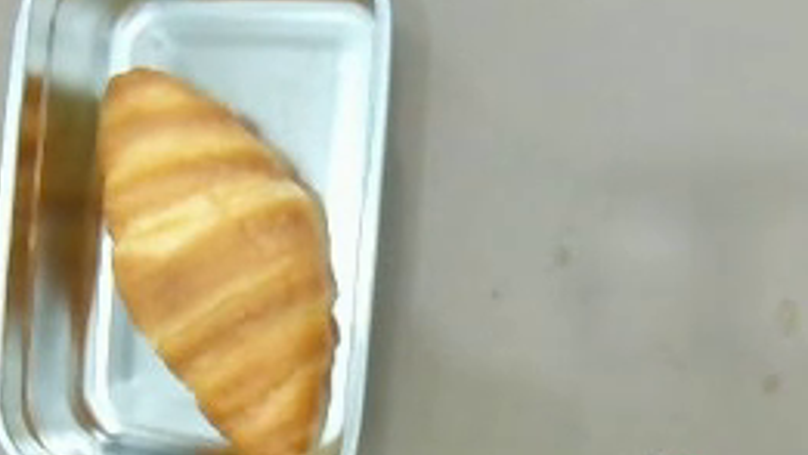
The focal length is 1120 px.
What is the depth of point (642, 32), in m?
0.358
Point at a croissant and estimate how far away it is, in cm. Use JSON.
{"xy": [215, 227], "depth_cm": 34.9}
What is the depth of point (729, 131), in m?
0.350
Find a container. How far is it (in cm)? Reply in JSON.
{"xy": [270, 23], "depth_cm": 39.3}
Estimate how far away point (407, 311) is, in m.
0.380
